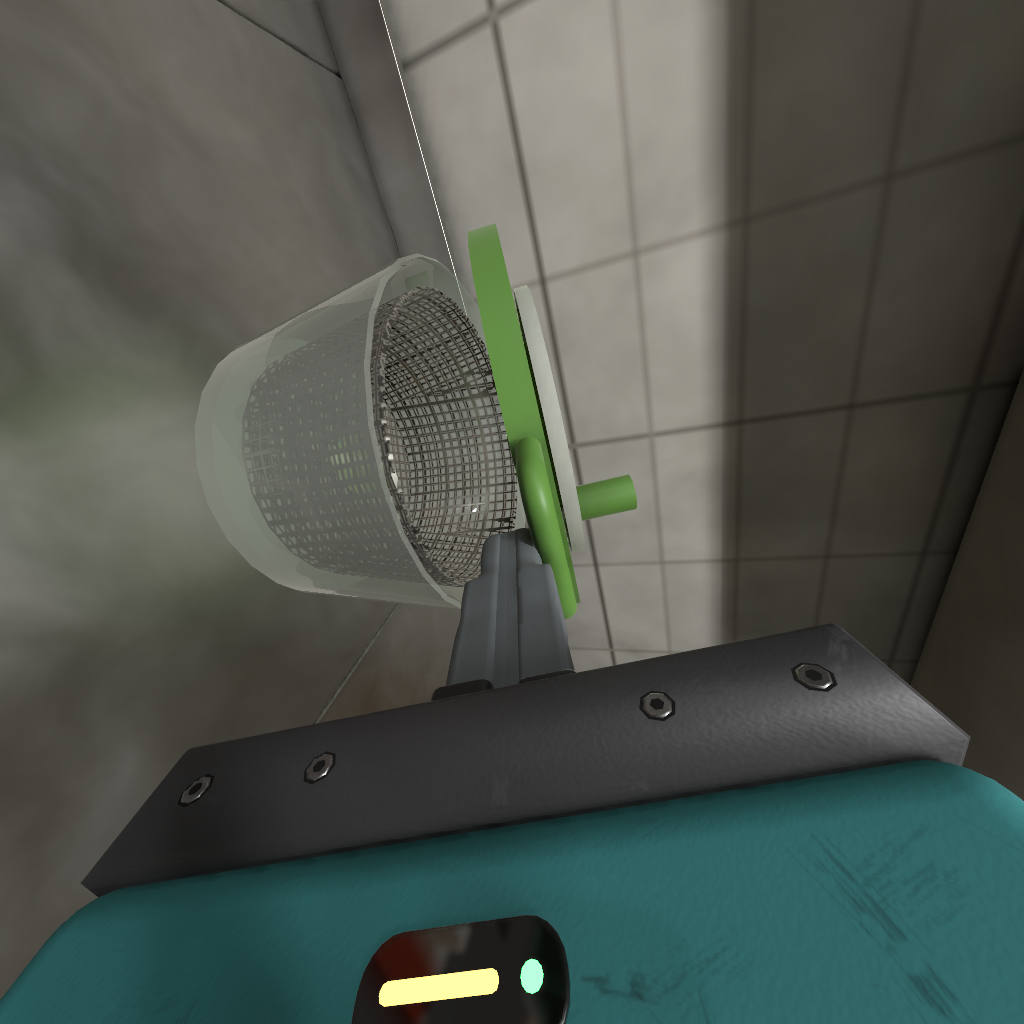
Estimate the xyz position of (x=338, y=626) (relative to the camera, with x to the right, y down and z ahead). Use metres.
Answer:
(-0.140, 0.092, 0.314)

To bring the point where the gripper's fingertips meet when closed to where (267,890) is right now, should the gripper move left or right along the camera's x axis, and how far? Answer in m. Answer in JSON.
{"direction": "left", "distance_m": 0.029}

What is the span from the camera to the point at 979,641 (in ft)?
1.460

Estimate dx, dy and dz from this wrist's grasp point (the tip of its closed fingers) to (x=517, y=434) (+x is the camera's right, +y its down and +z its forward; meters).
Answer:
(0.001, -0.046, -0.001)

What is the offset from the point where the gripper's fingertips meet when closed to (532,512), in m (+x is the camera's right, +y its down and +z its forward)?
(0.006, -0.016, -0.029)

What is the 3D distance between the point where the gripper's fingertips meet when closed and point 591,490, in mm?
138

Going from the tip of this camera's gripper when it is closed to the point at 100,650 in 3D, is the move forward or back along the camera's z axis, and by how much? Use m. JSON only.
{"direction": "forward", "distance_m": 0.029}

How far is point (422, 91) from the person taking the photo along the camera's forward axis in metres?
0.374

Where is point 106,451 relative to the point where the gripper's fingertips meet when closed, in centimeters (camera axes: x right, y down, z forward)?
(-19.8, -4.5, 3.7)

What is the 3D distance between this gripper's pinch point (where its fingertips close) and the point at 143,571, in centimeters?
19.5

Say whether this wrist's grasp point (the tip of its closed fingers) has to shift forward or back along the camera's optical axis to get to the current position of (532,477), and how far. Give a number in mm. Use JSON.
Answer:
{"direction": "back", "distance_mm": 29}

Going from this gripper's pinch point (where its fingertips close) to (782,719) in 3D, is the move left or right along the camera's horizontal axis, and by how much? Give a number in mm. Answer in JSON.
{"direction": "right", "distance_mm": 32}

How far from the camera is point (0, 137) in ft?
0.542

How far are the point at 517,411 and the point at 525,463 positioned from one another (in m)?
0.032

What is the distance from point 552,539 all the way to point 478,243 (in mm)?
137

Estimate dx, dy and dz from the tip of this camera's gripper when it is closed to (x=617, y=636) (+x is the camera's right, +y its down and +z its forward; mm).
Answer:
(186, 204, 536)

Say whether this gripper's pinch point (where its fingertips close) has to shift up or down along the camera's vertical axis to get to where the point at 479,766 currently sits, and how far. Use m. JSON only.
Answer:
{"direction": "down", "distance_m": 0.018}

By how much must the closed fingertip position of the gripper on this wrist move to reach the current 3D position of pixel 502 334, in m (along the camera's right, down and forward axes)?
(-0.005, -0.085, -0.002)

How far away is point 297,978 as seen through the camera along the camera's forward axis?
0.121 feet

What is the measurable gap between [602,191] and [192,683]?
511 millimetres
